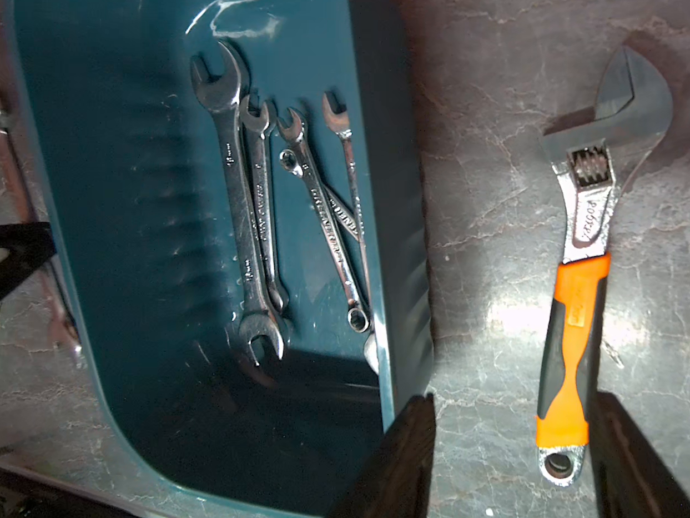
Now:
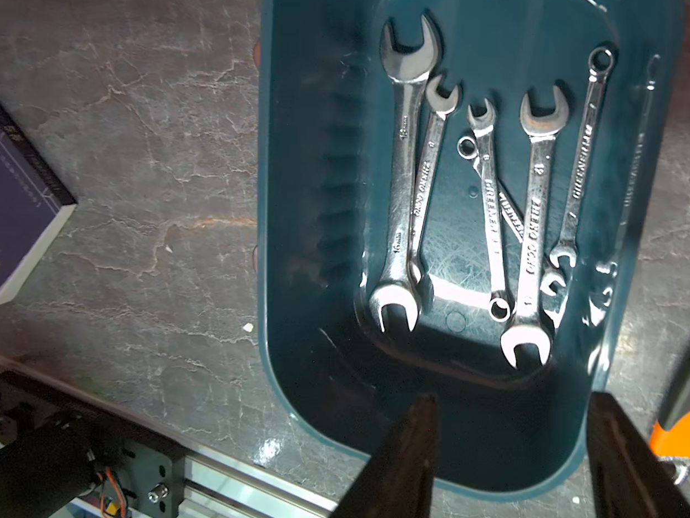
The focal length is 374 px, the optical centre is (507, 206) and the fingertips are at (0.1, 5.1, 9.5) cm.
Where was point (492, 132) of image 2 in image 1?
[304, 139]
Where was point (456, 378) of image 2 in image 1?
[342, 399]
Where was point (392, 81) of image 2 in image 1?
[210, 112]
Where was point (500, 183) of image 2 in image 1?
[328, 189]
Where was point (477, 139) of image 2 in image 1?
[295, 150]
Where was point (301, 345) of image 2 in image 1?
[166, 405]
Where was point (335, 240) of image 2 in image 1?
[184, 283]
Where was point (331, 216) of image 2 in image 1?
[174, 259]
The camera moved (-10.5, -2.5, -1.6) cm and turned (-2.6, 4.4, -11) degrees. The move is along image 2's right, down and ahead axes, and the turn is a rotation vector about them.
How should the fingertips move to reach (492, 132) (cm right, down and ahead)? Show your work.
Same point in image 1: (304, 139)
Lens distortion: small
Without the rotation = (304, 139) rotated by (2.6, -4.4, 11) degrees = (282, 75)
Disparity in x = 282 - 492 = -210 px
Pixels from centre = 282 - 507 = -225 px
Depth = (focal length * move right - pixels from centre * move ahead) / disparity = (374 * (-10.5) - (-225) * (-1.6)) / (-210) = (-3927 - 360) / (-210) = -4287 / (-210) = 20.4 cm
Right of the camera ~ -0.8 cm
Down from the camera ~ -3.8 cm
From the fingertips = (right, down, depth) - fingertips = (-0.8, -3.8, 20.4) - (0.1, 5.1, 9.5) = (-0.9, -8.9, 10.9) cm
Between the fingers? no
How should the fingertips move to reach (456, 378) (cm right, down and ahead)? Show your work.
Same point in image 1: (342, 399)
Lens distortion: small
Without the rotation = (342, 399) rotated by (2.6, -4.4, 11) degrees = (277, 347)
Disparity in x = 277 - 456 = -179 px
Pixels from centre = 277 - 507 = -230 px
Depth = (focal length * move right - pixels from centre * move ahead) / disparity = (374 * (-10.5) - (-230) * (-1.6)) / (-179) = (-3927 - 368) / (-179) = -4295 / (-179) = 24.0 cm
Right of the camera ~ -3.3 cm
Down from the camera ~ 10.3 cm
From the fingertips = (right, down, depth) - fingertips = (-3.3, 10.3, 24.0) - (0.1, 5.1, 9.5) = (-3.4, 5.2, 14.5) cm
Between the fingers? no
